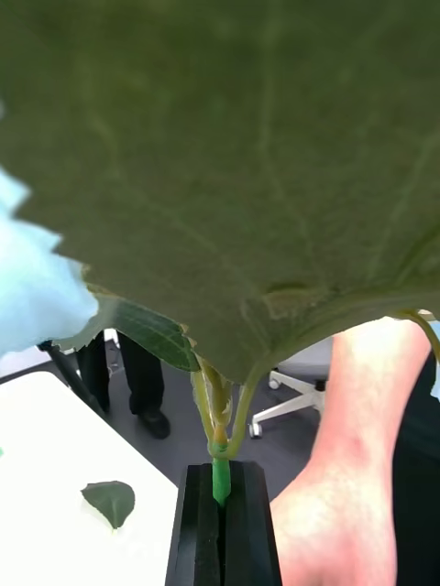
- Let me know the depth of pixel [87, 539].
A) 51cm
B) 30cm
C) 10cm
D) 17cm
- A
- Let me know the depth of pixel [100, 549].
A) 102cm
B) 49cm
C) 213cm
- B
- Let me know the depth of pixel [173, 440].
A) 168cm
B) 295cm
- A
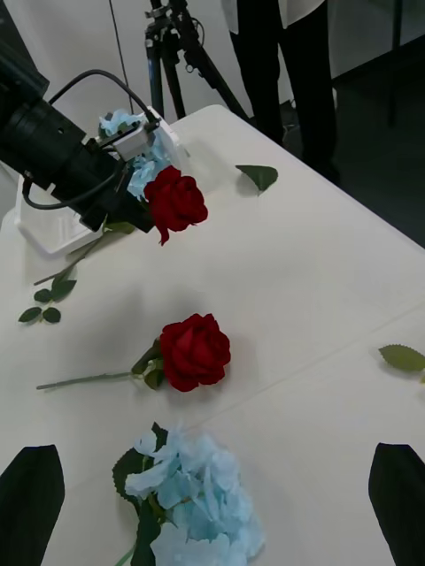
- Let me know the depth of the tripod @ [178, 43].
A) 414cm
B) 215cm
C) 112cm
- C
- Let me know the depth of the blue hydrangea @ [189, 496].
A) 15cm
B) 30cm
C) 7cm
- B
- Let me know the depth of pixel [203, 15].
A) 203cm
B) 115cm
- A
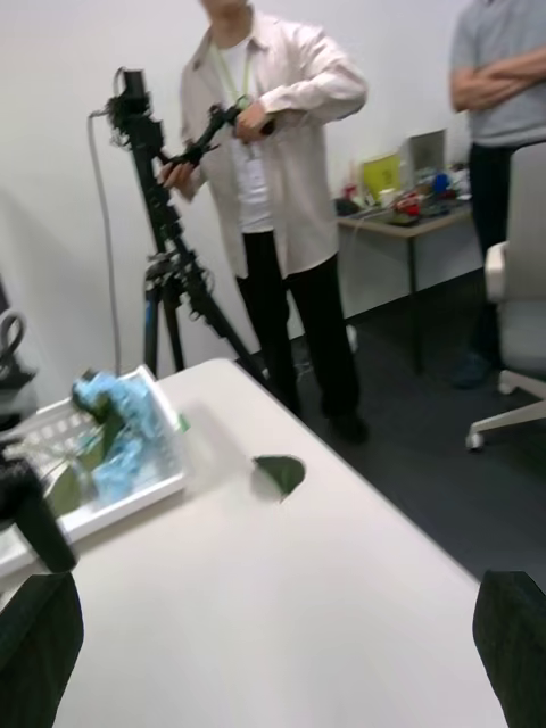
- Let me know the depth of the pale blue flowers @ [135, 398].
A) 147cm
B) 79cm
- B
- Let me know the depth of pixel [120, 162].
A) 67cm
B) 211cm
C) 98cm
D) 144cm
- B
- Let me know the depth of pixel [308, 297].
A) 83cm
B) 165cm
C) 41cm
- B
